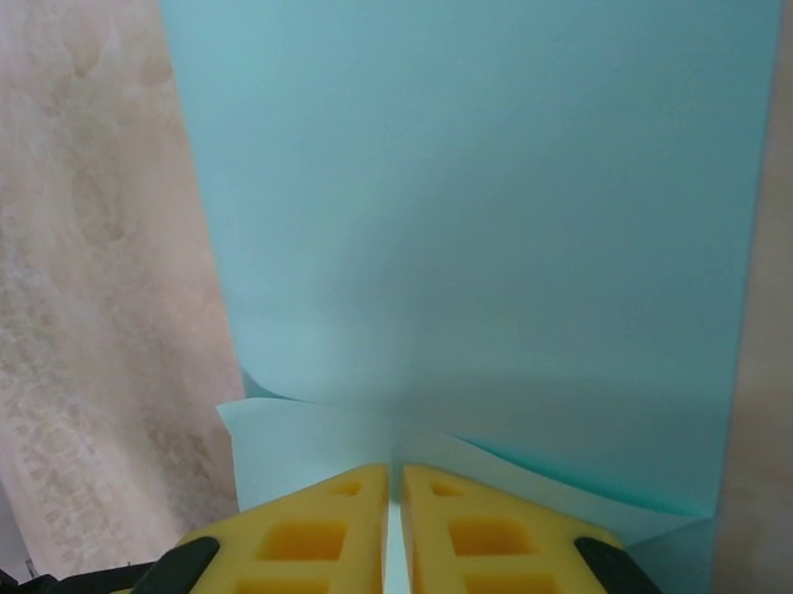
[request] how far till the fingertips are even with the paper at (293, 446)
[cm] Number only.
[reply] 1.9
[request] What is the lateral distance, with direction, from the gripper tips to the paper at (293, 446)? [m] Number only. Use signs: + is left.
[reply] 0.025
